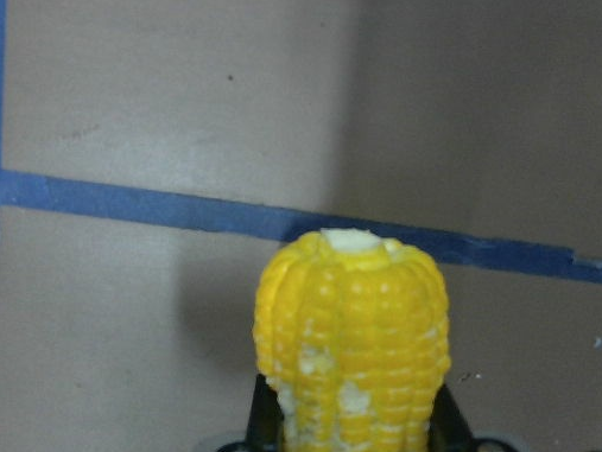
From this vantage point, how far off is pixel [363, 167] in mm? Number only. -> 162
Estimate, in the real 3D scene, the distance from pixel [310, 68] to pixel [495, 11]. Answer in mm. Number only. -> 55
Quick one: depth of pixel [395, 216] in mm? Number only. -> 166
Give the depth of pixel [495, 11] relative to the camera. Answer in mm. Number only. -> 154
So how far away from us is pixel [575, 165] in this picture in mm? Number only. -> 166
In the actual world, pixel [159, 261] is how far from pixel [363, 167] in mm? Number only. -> 67
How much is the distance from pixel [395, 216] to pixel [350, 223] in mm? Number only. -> 14
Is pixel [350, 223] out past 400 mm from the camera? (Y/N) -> N
